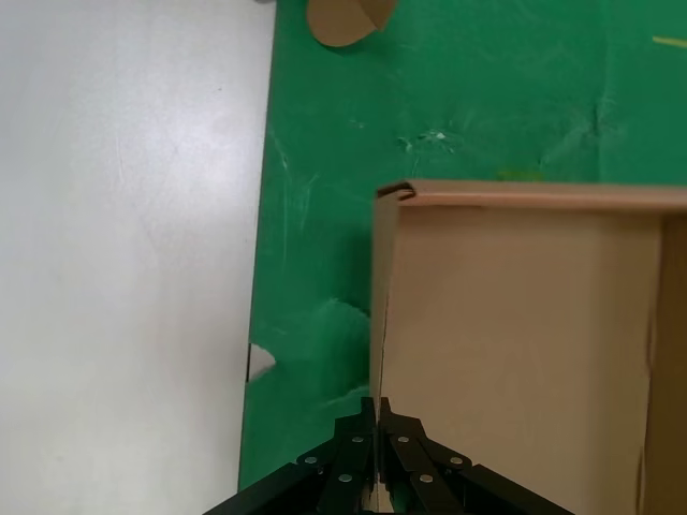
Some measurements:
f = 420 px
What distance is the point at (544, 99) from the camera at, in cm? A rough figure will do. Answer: 33 centimetres
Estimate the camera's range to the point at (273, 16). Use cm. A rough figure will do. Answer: 27 centimetres
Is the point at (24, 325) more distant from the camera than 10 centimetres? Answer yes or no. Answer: Yes
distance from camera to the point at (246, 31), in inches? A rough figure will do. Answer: 11 inches
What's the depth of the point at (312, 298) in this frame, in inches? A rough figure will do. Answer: 11 inches
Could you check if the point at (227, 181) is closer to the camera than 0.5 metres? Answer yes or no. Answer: Yes
